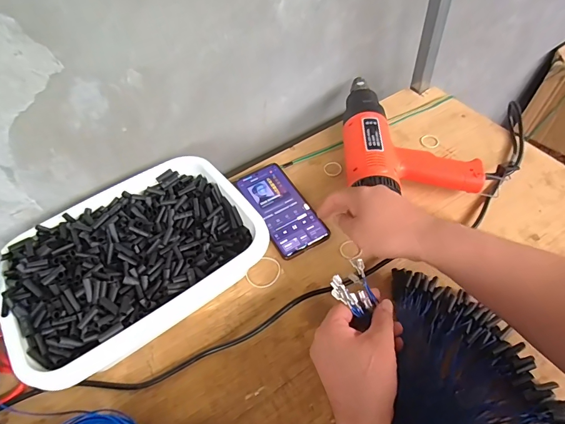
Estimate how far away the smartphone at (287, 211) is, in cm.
56.3
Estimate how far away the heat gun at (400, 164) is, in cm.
59.7
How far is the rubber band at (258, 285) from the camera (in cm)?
50.5
